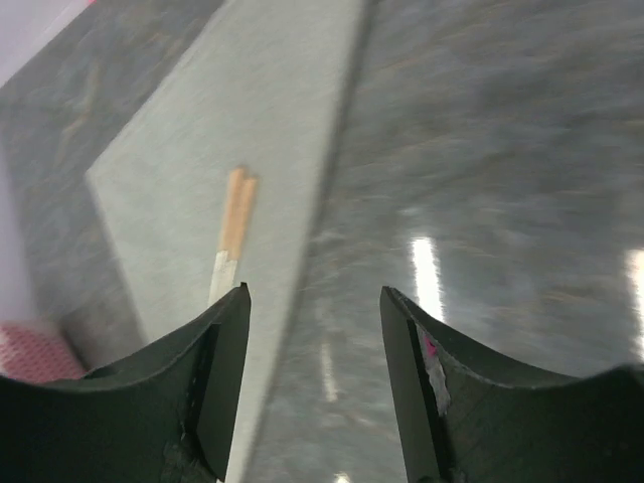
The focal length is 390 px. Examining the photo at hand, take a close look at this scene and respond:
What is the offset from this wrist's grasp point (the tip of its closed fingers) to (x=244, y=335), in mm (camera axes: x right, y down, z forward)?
(-25, 12, -13)

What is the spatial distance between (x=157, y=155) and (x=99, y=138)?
13.2cm

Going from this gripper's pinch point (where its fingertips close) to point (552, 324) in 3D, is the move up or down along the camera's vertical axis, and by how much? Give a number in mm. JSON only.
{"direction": "down", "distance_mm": 26}

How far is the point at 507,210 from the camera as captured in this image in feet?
0.75

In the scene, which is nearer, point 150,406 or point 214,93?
point 150,406

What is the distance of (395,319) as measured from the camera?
12.1 cm

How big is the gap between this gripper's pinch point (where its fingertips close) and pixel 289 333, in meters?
0.20

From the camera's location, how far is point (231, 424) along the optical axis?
11.7 centimetres

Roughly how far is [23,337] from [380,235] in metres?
0.55

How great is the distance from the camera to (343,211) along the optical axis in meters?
0.29

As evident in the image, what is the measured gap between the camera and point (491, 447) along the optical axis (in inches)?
2.32

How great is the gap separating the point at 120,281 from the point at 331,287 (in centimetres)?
33.6

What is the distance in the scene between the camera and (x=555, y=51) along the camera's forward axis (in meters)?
0.20

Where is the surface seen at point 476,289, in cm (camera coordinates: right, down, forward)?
(9.8, 2.9, 24.6)

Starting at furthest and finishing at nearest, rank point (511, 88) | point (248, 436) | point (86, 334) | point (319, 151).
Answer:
1. point (86, 334)
2. point (248, 436)
3. point (319, 151)
4. point (511, 88)

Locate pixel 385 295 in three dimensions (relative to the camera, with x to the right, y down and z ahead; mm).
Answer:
(23, 18, 137)

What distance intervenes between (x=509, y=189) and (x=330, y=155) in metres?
0.13

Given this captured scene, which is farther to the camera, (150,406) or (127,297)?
(127,297)

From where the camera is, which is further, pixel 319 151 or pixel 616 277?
pixel 319 151

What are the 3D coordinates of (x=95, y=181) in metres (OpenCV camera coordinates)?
(-0.295, -0.080, 0.511)

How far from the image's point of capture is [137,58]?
420 mm

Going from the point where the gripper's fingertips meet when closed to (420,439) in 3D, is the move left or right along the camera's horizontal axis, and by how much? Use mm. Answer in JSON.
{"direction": "right", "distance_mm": 26}

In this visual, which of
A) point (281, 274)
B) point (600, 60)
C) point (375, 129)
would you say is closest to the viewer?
point (600, 60)

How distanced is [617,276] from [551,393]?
0.21m

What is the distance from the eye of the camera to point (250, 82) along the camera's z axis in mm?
329

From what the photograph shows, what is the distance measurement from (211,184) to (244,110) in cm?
7.9

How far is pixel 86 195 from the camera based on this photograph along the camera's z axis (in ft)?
1.75
